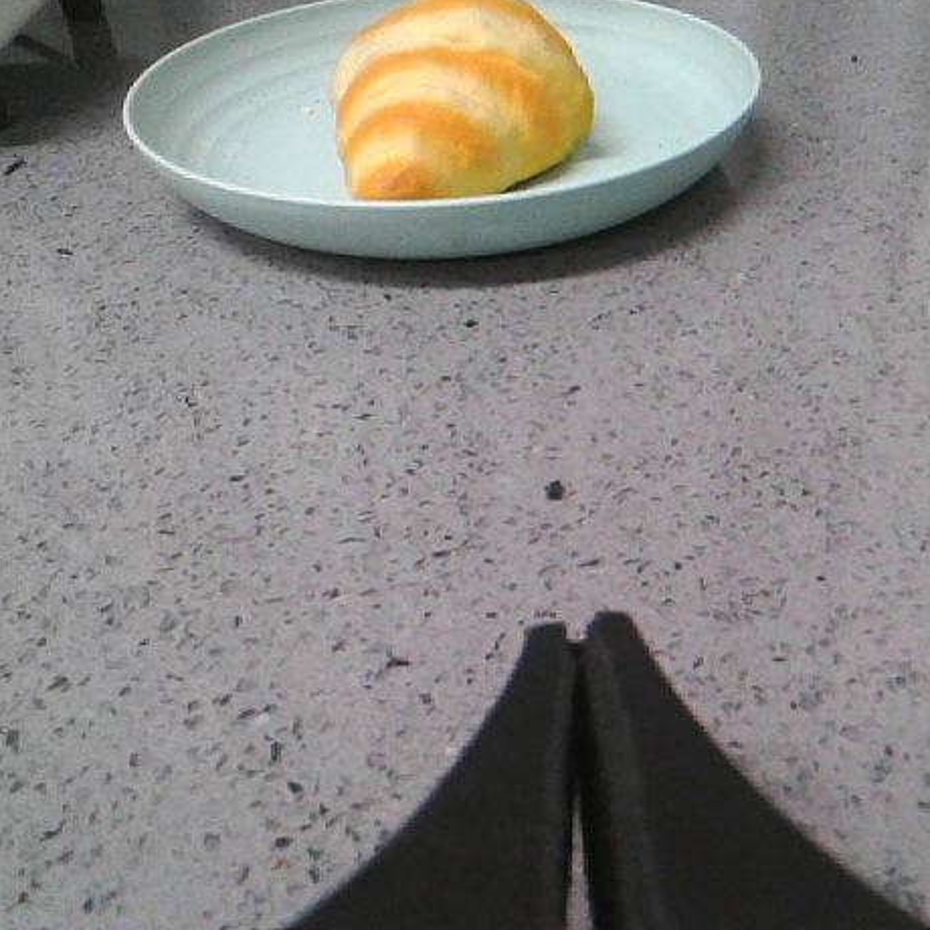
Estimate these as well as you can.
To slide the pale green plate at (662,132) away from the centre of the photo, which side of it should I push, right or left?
left
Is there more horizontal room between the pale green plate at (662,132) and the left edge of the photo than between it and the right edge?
yes
